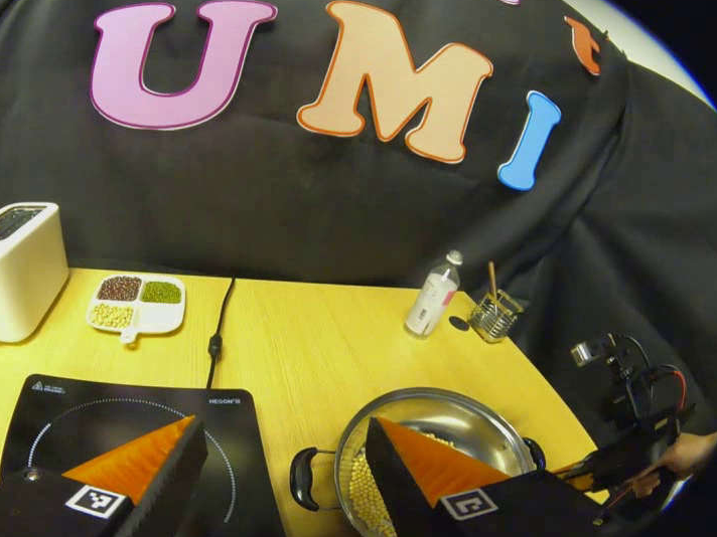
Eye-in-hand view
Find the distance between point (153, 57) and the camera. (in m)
0.305 m
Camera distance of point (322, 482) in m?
0.268 m
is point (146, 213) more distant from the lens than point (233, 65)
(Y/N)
Y
